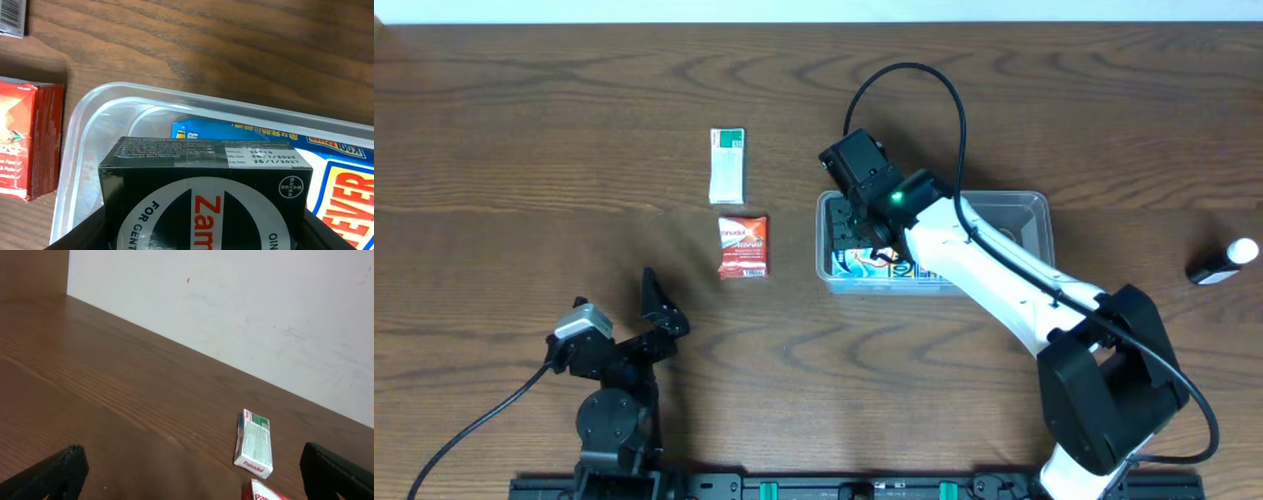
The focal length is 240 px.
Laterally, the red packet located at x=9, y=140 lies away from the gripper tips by 13.4 cm left.
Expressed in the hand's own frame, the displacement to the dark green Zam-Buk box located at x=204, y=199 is 0.0 cm left, 2.4 cm up and 1.6 cm back.
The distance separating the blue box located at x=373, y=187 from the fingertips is 10.3 cm.
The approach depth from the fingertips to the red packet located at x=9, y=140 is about 7.1 cm.
